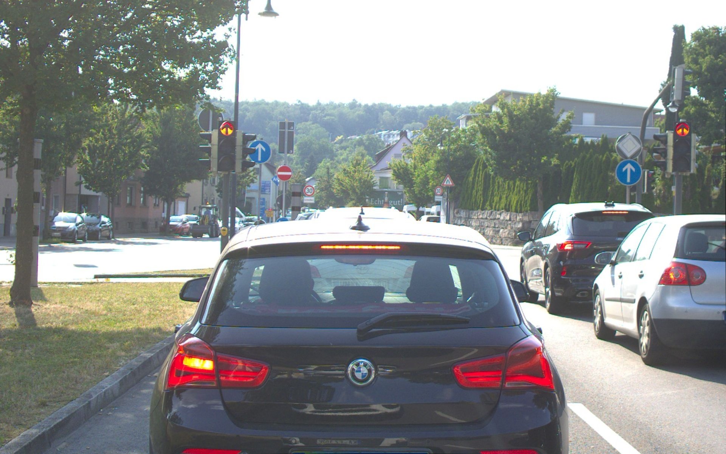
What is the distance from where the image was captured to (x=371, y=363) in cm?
489

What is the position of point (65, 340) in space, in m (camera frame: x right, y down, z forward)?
(-3.04, 1.21, 13.39)

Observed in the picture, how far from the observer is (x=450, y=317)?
543cm

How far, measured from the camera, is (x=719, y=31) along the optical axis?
180ft

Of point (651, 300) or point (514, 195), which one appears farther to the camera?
point (514, 195)

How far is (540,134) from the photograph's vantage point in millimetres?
60976

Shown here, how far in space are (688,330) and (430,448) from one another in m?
7.72

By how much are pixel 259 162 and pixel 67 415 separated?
20471 millimetres

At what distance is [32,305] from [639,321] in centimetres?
842

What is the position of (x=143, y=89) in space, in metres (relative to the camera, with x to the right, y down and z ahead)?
(-3.28, -1.99, 19.56)

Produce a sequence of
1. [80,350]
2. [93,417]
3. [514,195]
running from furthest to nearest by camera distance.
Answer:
[514,195]
[80,350]
[93,417]

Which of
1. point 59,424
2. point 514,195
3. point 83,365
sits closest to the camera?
point 59,424

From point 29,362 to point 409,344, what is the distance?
729 cm

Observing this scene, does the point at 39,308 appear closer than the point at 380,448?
No

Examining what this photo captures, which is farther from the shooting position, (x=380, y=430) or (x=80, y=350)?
(x=80, y=350)

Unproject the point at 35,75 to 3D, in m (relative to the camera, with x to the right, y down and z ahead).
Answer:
(-3.94, -1.77, 15.70)

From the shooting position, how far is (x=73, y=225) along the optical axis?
6599cm

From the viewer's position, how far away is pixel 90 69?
16972mm

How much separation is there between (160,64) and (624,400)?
8348 mm

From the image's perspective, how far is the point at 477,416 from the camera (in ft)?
16.0

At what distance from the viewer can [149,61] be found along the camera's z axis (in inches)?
630

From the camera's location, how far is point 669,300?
1227cm

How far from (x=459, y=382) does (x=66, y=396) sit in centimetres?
531
